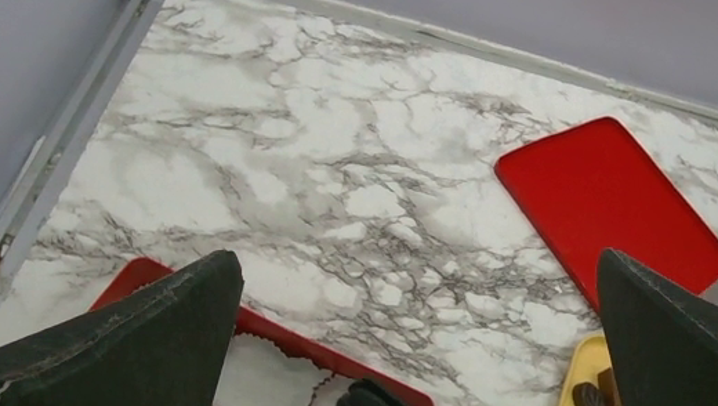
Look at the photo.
Of pixel (144,13) and pixel (216,282), the one with the larger depth is pixel (144,13).
The z-distance from the camera to pixel (472,138) is 0.664 metres.
From the lens, pixel (362,158) is about 0.622 metres away.
The distance between the lens and pixel (64,329) is 0.101 metres.
The picture puts pixel (115,247) at a depth of 0.526 metres.
